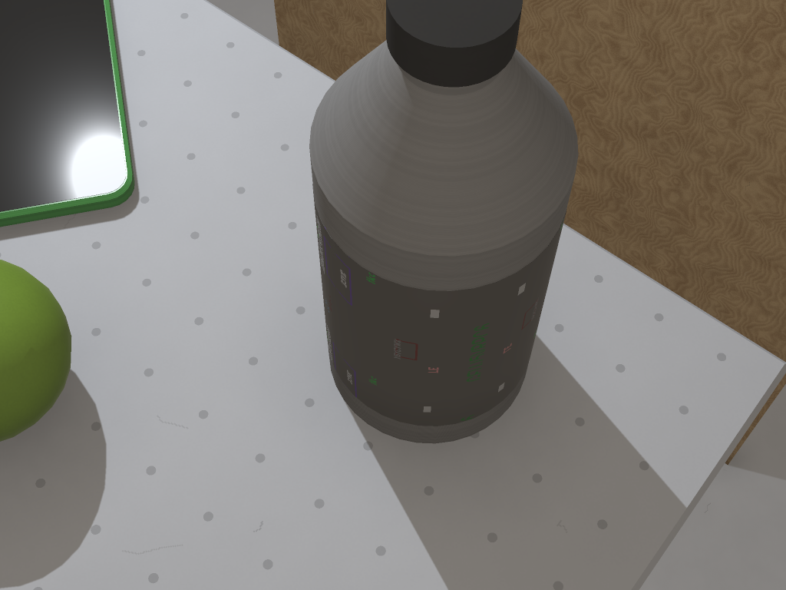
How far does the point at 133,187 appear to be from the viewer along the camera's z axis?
17.14 inches

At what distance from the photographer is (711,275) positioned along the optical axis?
1.01 m

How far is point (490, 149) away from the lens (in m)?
0.27

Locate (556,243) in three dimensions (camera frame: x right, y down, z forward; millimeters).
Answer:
(45, -14, 318)

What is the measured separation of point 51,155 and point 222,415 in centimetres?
12.4

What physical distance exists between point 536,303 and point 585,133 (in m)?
0.68

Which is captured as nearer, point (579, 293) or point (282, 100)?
point (579, 293)

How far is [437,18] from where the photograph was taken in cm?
25.0

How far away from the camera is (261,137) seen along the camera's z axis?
45.0 centimetres

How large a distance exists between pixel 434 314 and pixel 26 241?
18.9 cm

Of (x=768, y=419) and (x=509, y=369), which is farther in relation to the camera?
(x=768, y=419)

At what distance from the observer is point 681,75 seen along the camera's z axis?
860 millimetres

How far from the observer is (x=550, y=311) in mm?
413

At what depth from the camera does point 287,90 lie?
46.1cm

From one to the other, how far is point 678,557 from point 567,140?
981mm

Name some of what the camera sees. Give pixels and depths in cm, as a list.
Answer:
- bottle [438, 217]: 27.8 cm

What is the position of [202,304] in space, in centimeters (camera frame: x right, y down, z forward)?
(-6.8, 0.3, 41.3)

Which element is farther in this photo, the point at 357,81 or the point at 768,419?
the point at 768,419
